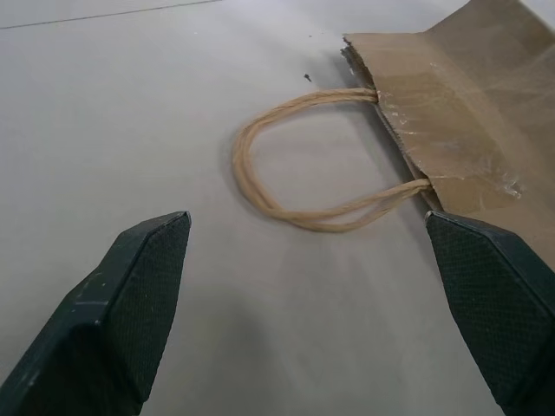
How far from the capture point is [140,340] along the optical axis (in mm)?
67

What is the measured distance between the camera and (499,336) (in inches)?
2.68

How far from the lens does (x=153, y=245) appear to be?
0.242 ft

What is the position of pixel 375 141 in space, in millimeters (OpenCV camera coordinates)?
(53, -36, 185)

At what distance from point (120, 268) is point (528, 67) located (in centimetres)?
25.2

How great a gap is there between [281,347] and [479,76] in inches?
8.38

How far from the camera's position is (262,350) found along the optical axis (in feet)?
0.358

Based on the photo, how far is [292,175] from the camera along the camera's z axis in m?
0.156

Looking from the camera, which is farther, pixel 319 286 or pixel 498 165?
pixel 498 165

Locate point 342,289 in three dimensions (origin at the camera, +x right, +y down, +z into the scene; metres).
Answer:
(0.024, 0.030, 0.127)

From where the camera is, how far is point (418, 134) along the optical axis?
17.9cm

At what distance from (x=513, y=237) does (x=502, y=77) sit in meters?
0.189

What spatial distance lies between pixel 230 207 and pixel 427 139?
0.111 m

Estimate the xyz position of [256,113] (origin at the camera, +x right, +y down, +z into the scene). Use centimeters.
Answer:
(-1.1, -4.9, 17.5)

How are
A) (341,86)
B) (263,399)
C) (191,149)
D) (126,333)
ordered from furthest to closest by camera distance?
(341,86) > (191,149) > (263,399) > (126,333)

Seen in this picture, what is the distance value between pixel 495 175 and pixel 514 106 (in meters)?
0.066

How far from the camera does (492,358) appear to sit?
7.0 cm

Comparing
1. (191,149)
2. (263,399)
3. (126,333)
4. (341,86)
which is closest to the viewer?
(126,333)

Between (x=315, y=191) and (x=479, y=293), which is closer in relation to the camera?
(x=479, y=293)

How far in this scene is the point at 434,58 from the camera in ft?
0.744

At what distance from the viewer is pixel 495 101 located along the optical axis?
0.209m

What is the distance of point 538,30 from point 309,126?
0.523ft

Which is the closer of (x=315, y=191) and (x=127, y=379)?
(x=127, y=379)
